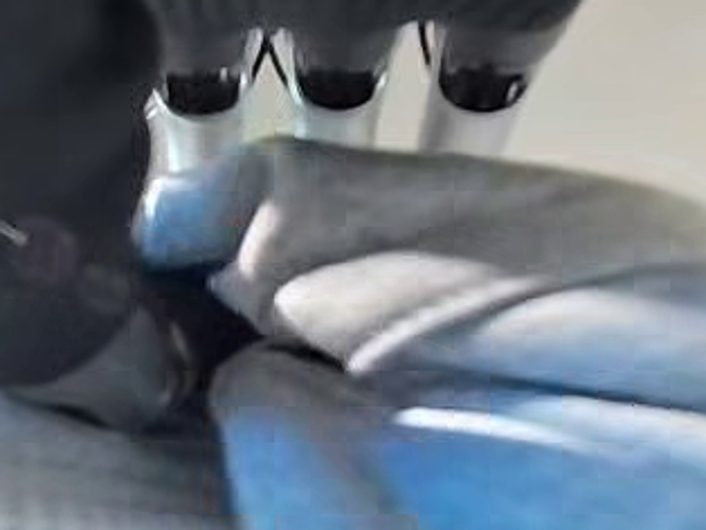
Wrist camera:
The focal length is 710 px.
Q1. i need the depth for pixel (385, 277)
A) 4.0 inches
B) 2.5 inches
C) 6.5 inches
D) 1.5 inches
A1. A)

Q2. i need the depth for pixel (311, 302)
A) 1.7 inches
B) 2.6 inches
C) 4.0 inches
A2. C)

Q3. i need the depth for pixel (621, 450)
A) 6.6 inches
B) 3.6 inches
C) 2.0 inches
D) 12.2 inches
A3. B)

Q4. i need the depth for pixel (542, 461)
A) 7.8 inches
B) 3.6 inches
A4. B)

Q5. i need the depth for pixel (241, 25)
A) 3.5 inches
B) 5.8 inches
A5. A)

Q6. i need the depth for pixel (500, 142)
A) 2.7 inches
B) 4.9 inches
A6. B)

